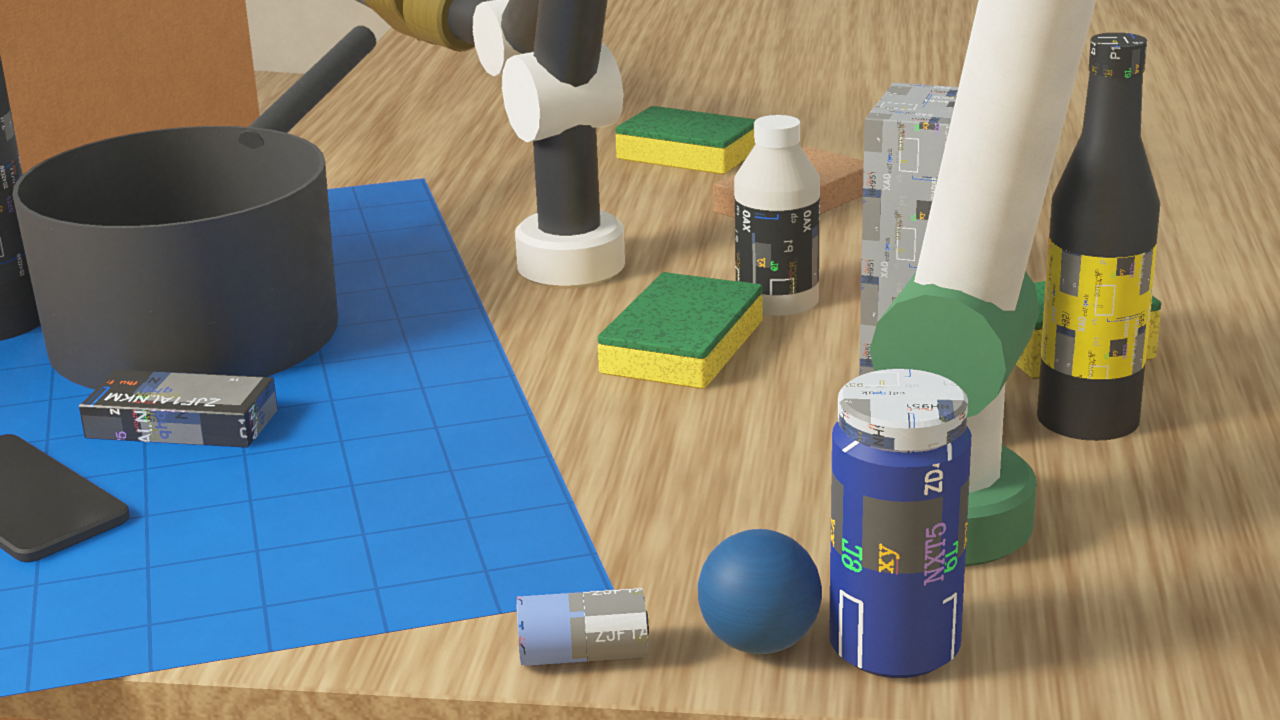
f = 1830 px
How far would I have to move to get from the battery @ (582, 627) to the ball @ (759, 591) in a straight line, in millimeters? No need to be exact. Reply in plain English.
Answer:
Somewhere around 86 millimeters.
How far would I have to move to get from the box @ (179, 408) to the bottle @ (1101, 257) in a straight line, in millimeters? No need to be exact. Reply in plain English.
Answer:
Somewhere around 544 millimeters.
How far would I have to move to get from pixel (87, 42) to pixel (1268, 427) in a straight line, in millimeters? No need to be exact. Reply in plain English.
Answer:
Somewhere around 1420 millimeters.
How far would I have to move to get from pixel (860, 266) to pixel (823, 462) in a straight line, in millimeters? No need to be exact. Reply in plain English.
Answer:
Somewhere around 299 millimeters.
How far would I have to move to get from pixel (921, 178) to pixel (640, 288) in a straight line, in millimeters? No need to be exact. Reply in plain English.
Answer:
Somewhere around 336 millimeters.
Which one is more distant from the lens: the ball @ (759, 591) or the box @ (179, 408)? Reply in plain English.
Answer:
The box, I'd say.
